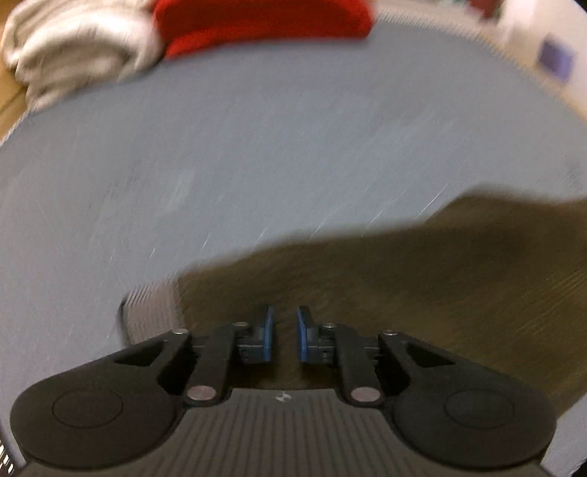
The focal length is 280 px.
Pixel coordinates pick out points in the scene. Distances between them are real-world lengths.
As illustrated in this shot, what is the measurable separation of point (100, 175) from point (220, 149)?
0.664ft

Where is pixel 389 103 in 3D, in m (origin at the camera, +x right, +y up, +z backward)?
(0.161, 0.224, -0.404)

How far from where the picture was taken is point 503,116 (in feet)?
1.34

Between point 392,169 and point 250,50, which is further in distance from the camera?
point 250,50

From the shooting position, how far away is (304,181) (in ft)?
1.01

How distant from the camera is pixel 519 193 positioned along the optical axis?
290mm

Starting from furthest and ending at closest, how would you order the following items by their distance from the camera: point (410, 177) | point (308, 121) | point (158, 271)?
point (308, 121)
point (410, 177)
point (158, 271)

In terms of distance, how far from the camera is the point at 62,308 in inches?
9.13

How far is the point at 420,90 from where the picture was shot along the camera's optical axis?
43.8 cm

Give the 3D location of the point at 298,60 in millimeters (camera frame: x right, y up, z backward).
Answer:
(13, 386, -516)

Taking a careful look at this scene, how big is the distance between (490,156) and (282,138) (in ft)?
1.04

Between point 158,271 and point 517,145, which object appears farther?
point 517,145

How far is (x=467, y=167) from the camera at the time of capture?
12.53 inches

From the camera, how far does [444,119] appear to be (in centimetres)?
38.3

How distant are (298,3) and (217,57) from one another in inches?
9.68

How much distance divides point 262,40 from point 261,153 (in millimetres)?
472

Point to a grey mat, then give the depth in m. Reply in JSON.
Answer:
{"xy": [255, 163], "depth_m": 0.330}

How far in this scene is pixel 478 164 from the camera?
0.32 m
